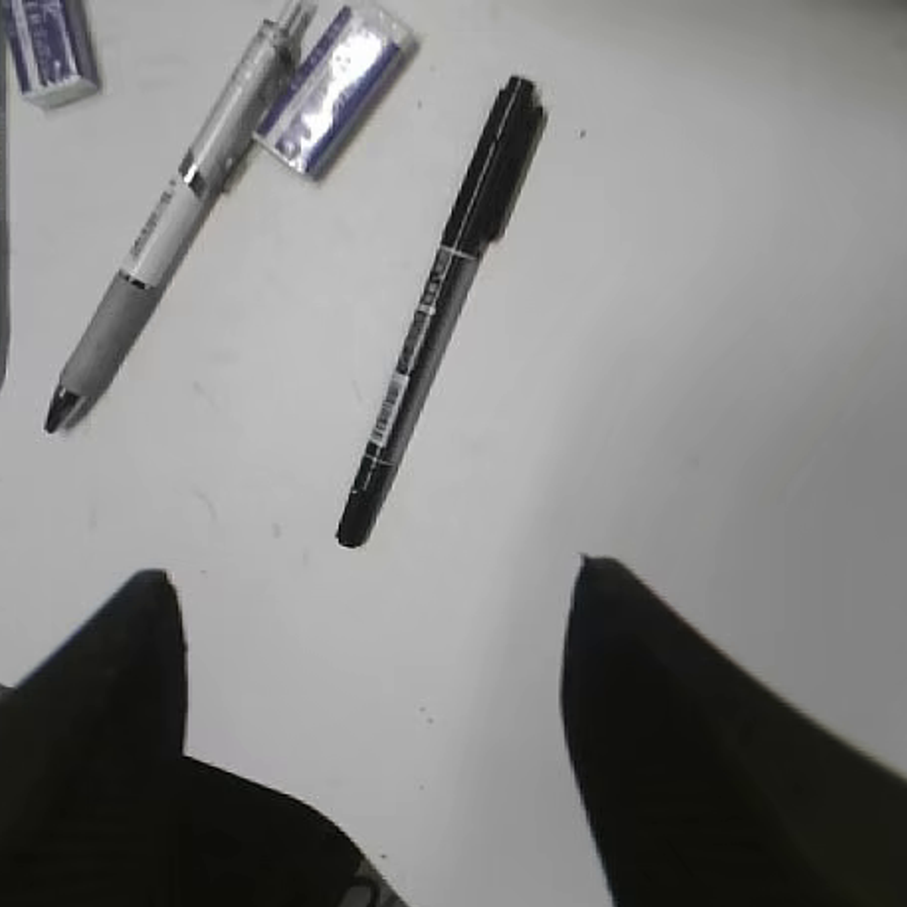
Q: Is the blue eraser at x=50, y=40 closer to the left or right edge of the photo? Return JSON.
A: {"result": "left"}
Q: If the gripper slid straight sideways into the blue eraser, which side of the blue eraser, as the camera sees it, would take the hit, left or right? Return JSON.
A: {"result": "right"}
